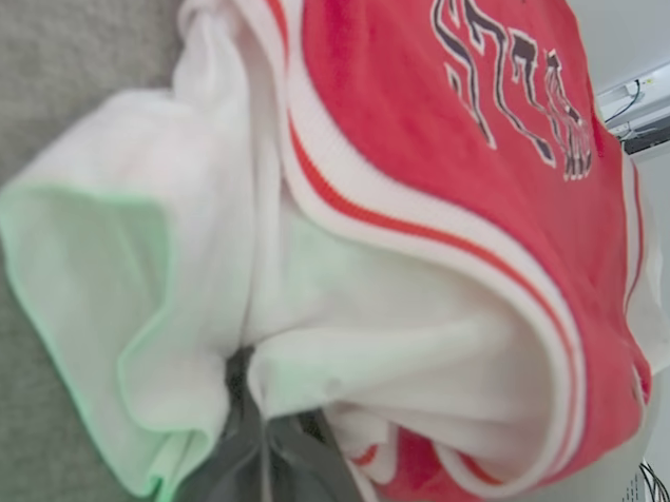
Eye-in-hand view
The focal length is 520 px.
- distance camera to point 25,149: 6.4 cm
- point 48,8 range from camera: 6.9 cm
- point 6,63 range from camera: 6.4 cm
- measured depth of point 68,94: 7.0 cm
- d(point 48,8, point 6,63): 1.1 cm
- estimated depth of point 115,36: 7.7 cm
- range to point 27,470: 6.0 cm
